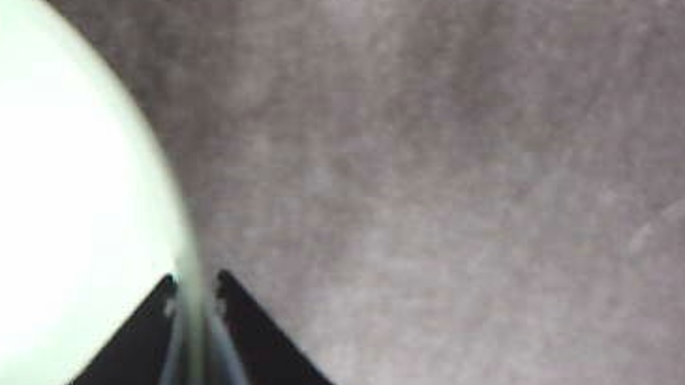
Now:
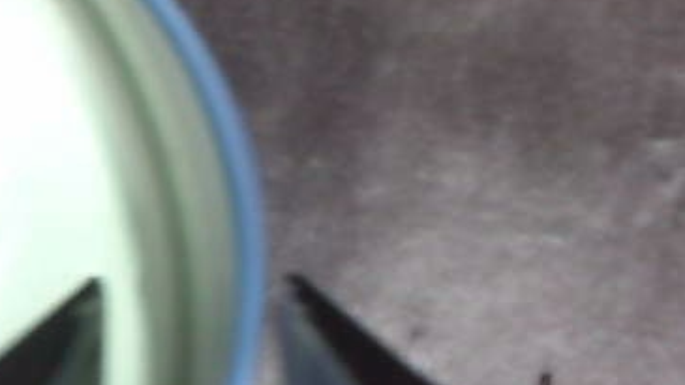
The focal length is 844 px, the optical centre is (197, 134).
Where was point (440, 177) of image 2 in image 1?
out of view
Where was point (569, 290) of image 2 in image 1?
out of view
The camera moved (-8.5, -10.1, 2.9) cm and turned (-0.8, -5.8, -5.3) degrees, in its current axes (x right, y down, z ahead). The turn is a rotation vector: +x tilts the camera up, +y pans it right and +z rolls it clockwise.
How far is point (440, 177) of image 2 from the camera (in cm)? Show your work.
In image 1: out of view, so can't triangulate
Depth ≈ 16.4 cm
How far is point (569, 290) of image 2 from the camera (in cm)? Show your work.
In image 1: out of view, so can't triangulate
Depth ≈ 15.6 cm
